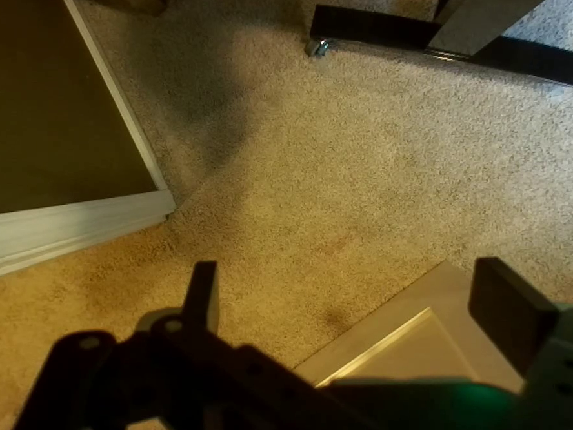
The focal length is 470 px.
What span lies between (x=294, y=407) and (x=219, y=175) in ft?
4.151

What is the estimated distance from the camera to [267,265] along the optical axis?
1.340 metres

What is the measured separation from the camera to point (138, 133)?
1.286 meters

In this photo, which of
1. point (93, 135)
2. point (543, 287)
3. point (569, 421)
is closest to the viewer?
point (569, 421)

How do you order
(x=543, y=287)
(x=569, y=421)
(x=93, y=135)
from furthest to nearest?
(x=543, y=287), (x=93, y=135), (x=569, y=421)

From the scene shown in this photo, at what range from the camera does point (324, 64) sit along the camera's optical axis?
126.6 centimetres

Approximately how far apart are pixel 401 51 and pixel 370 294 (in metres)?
0.647

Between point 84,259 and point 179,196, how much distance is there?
362 millimetres

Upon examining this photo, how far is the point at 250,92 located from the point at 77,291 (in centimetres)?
79.5

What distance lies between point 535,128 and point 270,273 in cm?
78.0

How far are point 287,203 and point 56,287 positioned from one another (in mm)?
767

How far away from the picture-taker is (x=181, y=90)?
131.0cm

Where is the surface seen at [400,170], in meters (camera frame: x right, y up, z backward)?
(0.299, 0.117, -1.274)

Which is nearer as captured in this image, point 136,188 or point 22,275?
point 136,188

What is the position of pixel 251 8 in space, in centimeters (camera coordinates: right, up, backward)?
(-9.6, 55.4, -127.1)

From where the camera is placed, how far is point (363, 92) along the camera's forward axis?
1.263m

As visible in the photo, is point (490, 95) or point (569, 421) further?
point (490, 95)

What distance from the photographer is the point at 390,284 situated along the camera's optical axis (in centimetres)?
131.0

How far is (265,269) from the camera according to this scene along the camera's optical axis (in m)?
1.343

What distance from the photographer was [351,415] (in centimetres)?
7.7

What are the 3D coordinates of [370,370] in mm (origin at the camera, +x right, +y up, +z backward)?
(182, -341, -1048)

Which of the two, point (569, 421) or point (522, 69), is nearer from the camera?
point (569, 421)

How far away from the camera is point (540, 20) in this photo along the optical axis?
1210 millimetres
